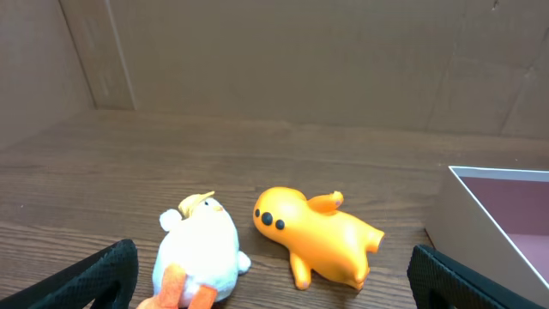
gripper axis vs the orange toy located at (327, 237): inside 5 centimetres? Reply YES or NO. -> NO
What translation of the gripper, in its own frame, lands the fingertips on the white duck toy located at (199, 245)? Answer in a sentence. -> The hand-frame displacement from the fingertips to the white duck toy located at (199, 245) is 2.5 inches left, 3.9 inches down and 4.2 inches forward.
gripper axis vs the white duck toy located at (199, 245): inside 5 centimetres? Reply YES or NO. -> NO
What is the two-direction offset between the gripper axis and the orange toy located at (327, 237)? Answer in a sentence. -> In the end effector's frame, pointing the fingers straight at the orange toy located at (327, 237) calls for a shift of 1.9 inches right and 4.4 inches down.
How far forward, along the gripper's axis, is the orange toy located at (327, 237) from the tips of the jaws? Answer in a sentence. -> The forward offset of the orange toy located at (327, 237) from the gripper's fingertips along the gripper's pointing direction is 5.1 inches.
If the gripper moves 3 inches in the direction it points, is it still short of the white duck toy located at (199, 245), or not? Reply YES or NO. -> YES
